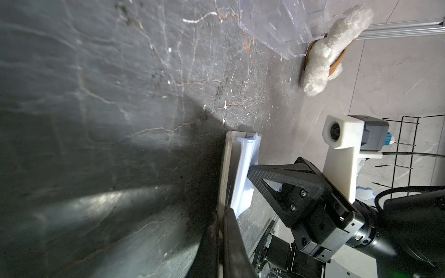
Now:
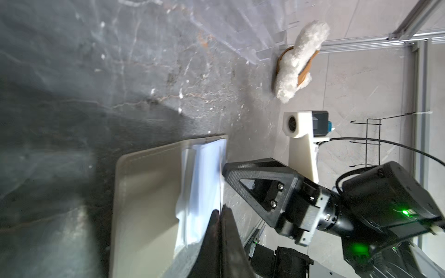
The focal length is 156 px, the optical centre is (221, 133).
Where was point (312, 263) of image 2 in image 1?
[329, 261]
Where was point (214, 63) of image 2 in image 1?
[254, 66]
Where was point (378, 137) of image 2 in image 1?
[413, 137]
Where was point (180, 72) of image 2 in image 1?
[226, 83]
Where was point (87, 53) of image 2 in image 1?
[157, 82]
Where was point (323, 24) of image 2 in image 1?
[367, 10]
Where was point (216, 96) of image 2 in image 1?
[253, 100]
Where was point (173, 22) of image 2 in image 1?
[224, 32]
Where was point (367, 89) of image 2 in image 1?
[406, 83]
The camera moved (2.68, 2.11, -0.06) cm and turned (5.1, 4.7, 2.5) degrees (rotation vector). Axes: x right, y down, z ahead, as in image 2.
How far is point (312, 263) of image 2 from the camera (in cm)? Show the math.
In image 1: (329, 261)
Lens distortion: small, but non-square pixels can throw off triangulation
Depth ≈ 35.2 cm
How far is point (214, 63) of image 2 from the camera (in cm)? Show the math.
In image 1: (254, 66)
Lens distortion: small, but non-square pixels can throw off triangulation
Depth ≈ 17.7 cm
